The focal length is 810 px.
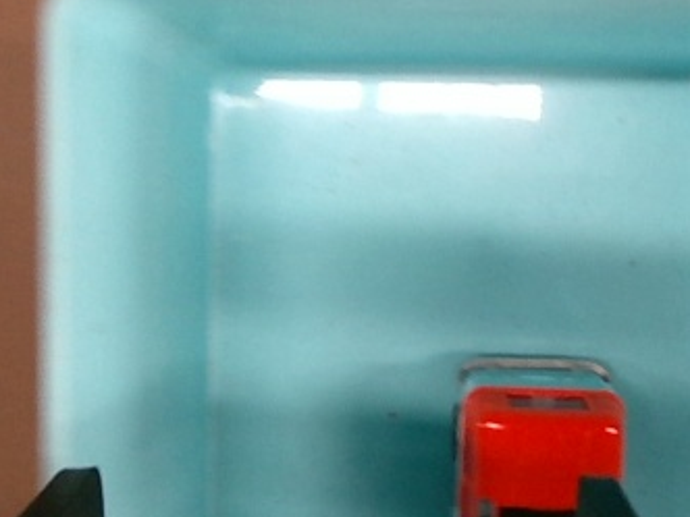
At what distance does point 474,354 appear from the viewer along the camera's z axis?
283 mm

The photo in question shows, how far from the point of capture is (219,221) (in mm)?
288

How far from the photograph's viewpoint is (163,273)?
253mm

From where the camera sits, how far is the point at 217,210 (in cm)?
28.7

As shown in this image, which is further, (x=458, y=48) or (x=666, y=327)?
(x=666, y=327)

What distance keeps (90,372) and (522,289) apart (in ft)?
0.470

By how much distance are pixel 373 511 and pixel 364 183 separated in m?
0.117

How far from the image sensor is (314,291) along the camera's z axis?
0.941 ft

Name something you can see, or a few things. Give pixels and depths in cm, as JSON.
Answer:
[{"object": "blue box", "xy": [125, 324], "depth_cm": 23.3}, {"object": "bus", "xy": [539, 459], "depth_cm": 22.5}]

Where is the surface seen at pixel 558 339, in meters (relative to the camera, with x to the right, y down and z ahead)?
(0.074, 0.028, 0.279)

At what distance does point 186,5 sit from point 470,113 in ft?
0.361

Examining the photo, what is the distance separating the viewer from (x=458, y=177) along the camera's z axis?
276 mm

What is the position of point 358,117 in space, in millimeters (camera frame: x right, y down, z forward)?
(5, -49, 278)

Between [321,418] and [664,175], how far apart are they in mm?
147

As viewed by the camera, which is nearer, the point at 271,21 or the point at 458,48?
the point at 271,21

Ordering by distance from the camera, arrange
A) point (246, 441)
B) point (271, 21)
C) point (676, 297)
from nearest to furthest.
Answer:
point (271, 21) < point (676, 297) < point (246, 441)

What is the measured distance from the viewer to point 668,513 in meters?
0.282

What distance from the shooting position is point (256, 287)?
289 millimetres
